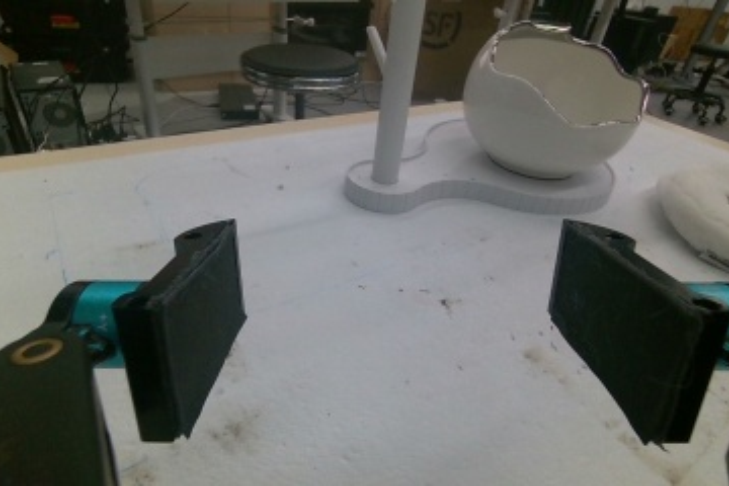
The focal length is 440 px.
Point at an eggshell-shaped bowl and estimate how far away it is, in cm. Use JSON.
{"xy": [535, 92], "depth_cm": 30.2}
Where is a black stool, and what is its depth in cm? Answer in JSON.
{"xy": [294, 67], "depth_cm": 108.4}
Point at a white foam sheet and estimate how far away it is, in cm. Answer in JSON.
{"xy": [403, 379], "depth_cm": 19.9}
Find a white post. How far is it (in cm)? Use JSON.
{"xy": [397, 31], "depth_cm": 27.1}
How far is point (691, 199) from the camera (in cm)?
33.9
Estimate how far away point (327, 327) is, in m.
0.221
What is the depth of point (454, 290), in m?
0.254
